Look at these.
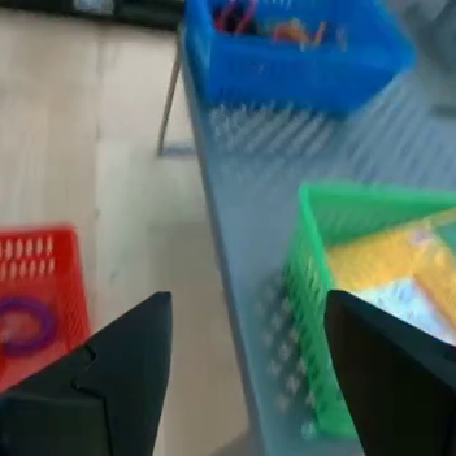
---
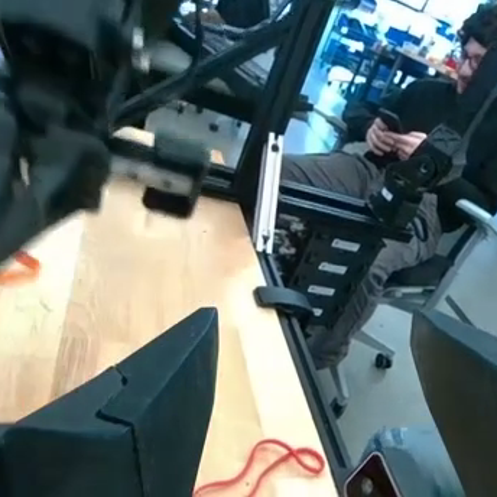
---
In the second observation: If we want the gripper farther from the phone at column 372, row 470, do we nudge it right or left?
left
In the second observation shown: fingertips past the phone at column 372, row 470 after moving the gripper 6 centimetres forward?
no
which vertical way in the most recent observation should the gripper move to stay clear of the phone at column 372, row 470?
up
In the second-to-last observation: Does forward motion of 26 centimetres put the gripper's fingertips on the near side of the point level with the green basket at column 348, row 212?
no
